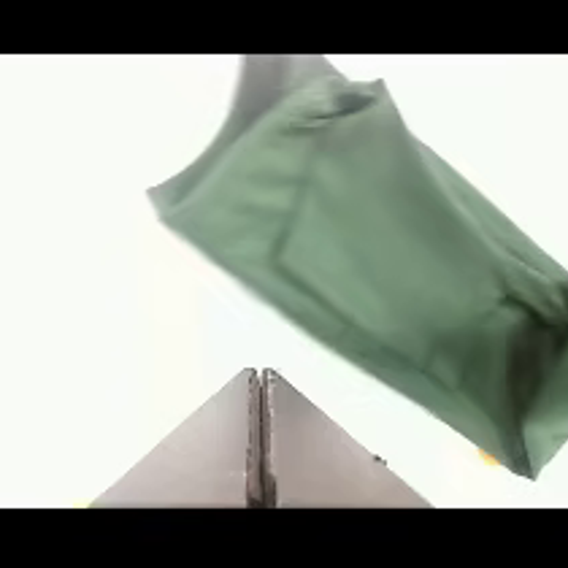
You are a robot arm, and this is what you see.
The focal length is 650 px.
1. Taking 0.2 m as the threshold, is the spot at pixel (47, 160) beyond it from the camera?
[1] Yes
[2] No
1
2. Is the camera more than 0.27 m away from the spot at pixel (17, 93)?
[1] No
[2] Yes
2
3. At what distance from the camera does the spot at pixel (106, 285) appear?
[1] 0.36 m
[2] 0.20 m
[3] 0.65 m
1
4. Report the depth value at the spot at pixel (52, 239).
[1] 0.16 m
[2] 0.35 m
2
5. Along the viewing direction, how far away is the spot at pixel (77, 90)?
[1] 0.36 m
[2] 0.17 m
1
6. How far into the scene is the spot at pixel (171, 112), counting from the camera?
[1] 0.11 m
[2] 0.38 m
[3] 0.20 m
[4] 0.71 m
2
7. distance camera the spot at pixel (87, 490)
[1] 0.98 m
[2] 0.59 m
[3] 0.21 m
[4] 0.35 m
4
